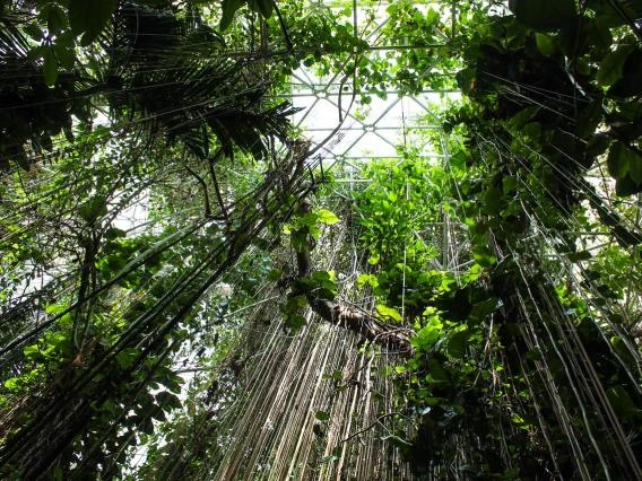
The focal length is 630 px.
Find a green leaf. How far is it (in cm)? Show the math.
Location: (613, 66)
Edges: (600, 85), (626, 45)
Size in the image = √((626 − 600)² + (85 − 45)²) = 48 px
Actual size ≈ 18.0 cm
Depth = focal length × actual size / size in the image = 630 × 18.0 / 48 = 236.2 cm
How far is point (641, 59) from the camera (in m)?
2.372
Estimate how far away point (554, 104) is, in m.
3.410
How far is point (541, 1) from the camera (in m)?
1.901
